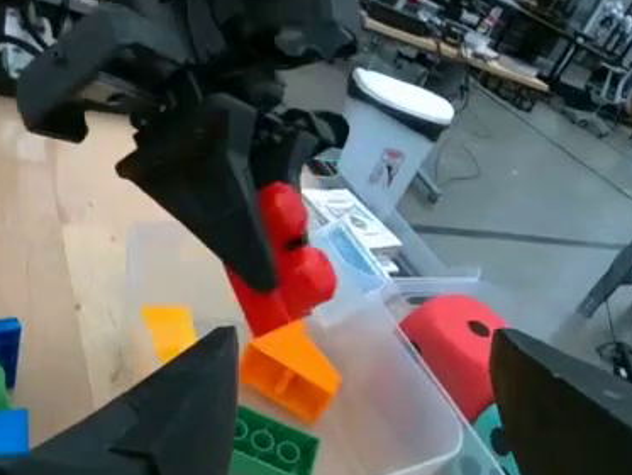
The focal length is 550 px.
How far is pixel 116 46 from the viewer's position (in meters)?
0.18

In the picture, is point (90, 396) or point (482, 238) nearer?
point (90, 396)

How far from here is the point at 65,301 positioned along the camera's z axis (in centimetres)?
37.1

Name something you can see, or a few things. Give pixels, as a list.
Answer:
- clear bin (365, 441)

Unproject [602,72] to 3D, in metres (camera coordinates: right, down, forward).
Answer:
(2.626, -1.513, 5.023)

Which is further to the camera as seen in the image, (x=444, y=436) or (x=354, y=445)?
(x=354, y=445)

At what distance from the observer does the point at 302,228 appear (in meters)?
0.26

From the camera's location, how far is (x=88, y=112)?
1.929 feet

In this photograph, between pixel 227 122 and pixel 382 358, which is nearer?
pixel 227 122

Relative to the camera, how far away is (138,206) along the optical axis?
491 millimetres

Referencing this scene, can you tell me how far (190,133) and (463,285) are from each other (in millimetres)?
283

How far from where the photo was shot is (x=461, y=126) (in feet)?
14.59

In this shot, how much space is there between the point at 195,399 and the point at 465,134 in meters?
4.47

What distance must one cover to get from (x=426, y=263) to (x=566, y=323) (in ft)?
7.52

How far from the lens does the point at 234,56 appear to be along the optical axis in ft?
0.84

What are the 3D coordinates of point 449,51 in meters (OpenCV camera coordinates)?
(0.633, -0.876, 2.611)

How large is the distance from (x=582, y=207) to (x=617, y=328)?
61.73 inches

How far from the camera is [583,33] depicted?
4.95m
